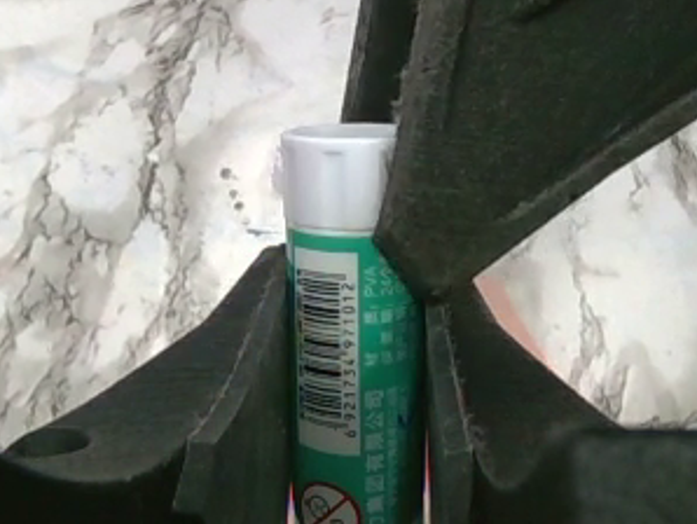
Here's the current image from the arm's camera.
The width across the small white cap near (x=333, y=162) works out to 1.4 cm.
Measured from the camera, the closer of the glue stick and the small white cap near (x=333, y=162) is the glue stick.
